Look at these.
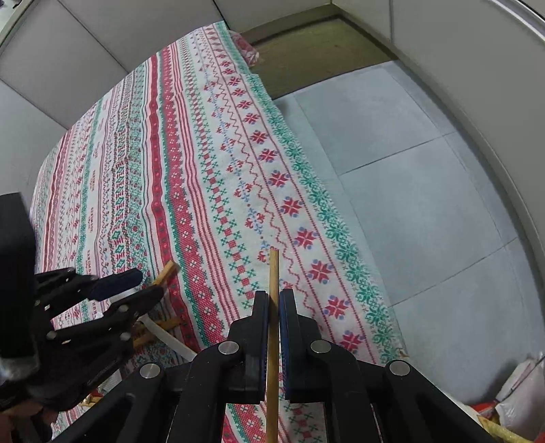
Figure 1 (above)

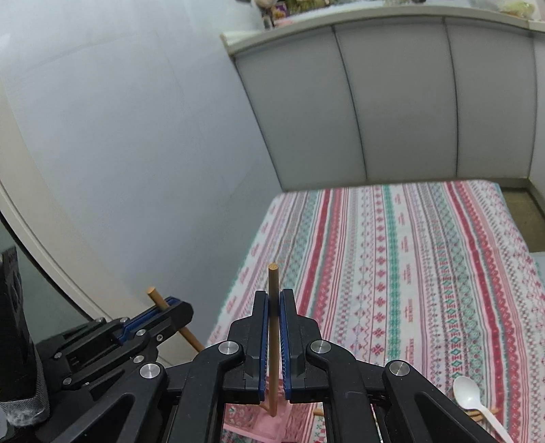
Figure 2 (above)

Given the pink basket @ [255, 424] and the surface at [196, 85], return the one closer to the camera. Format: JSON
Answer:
{"value": "pink basket @ [255, 424]"}
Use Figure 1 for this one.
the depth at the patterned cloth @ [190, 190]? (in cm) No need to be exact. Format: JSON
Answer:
{"value_cm": 24}
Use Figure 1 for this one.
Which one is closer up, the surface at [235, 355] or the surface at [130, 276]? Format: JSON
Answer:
{"value": "surface at [235, 355]"}
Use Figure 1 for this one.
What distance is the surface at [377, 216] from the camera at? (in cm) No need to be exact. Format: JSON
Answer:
{"value_cm": 49}
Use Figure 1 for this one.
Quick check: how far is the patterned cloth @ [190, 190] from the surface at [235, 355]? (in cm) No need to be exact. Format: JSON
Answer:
{"value_cm": 20}
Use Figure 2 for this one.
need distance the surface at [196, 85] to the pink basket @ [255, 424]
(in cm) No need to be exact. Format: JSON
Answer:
{"value_cm": 81}
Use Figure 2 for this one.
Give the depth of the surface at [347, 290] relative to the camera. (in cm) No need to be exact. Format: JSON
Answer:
{"value_cm": 40}
